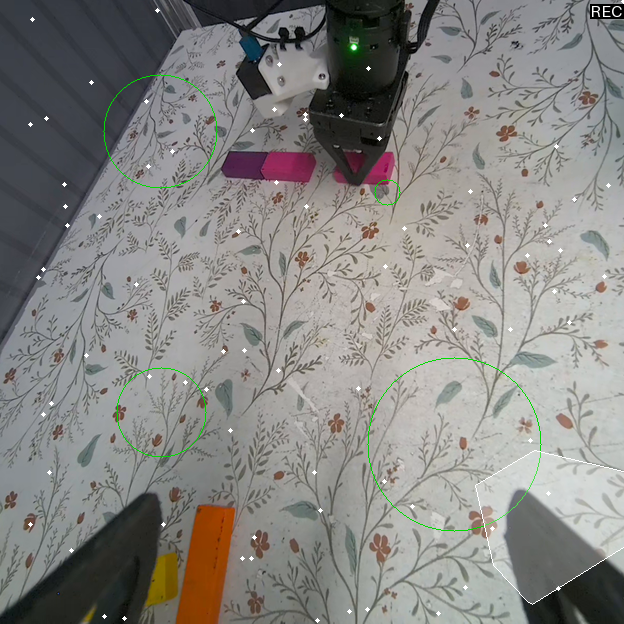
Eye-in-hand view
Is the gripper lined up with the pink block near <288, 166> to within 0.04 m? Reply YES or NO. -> NO
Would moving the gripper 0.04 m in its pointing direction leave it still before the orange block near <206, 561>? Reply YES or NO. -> YES
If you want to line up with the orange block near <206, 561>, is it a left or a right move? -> left
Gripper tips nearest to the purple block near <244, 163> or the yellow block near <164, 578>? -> the yellow block
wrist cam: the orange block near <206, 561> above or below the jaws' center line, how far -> 0.194 m down
